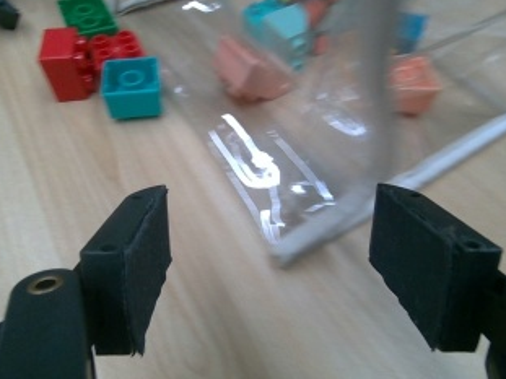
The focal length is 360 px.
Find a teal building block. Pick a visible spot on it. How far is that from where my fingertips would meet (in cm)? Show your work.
Where the fingertips would meet: at (268, 204), depth: about 11.2 cm
Teal building block: at (132, 87), depth: about 20.4 cm
Forward = object depth - fingertip depth = 20.4 - 11.2 = 9.2 cm
Right of the fingertips: about -7.1 cm
Down from the fingertips: about -6.3 cm
Straight-line distance = sqrt(forward^2 + right^2 + down^2) = sqrt(9.2^2 + (-7.1)^2 + (-6.3)^2) = 13.2 cm
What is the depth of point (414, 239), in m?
0.081
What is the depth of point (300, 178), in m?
0.198
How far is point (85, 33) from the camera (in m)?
0.226
